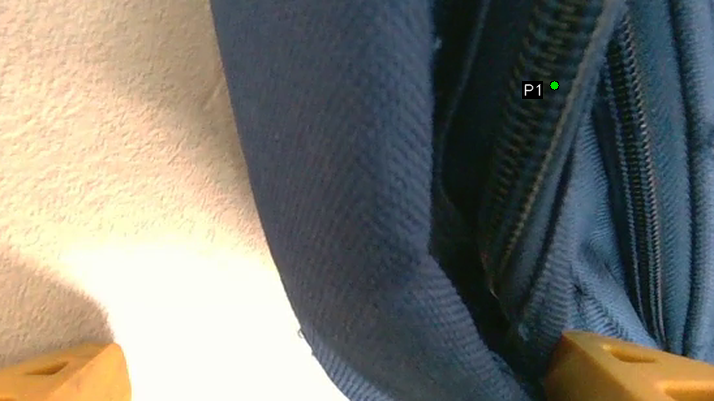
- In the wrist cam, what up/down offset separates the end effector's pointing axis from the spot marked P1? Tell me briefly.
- 2.1 inches up in the wrist view.
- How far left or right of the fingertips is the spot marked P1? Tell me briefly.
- 1.2 inches to the right or so.
